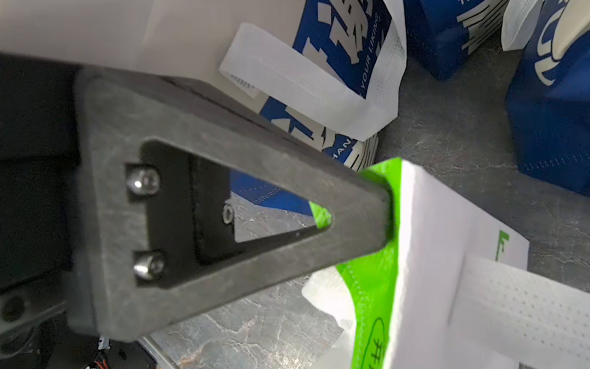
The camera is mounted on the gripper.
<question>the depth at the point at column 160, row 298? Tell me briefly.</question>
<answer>The z-distance from the camera to the point at column 160, row 298 is 10.0 centimeters.</answer>
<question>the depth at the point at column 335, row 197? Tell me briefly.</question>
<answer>The z-distance from the camera to the point at column 335, row 197 is 9.3 centimeters.</answer>
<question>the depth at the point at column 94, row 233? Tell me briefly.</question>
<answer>The z-distance from the camera to the point at column 94, row 233 is 9.9 centimeters.</answer>
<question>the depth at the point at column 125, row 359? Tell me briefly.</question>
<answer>The z-distance from the camera to the point at column 125, row 359 is 48.0 centimeters.</answer>
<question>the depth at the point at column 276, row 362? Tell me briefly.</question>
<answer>The z-distance from the camera to the point at column 276, row 362 is 39.1 centimeters.</answer>
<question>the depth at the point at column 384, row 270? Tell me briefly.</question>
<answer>The z-distance from the camera to the point at column 384, row 270 is 9.3 centimeters.</answer>
